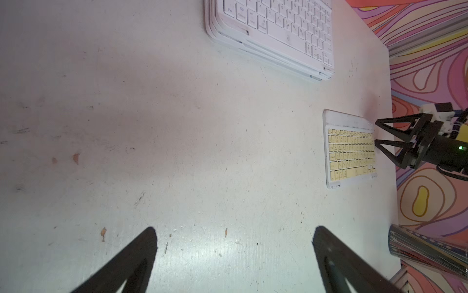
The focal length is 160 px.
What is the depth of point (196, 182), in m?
0.18
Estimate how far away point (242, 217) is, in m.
0.21
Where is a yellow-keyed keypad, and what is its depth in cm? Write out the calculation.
Location: (351, 154)
Edge pixels: (350, 131), (353, 176)
Apparent span = √((353 - 350)² + (176 - 131)²) = 45 px
Real span ≈ 10.0 cm
Depth = focal length × real span / apparent span = 160 × 10.0 / 45 = 35.6 cm
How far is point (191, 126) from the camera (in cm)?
18.5
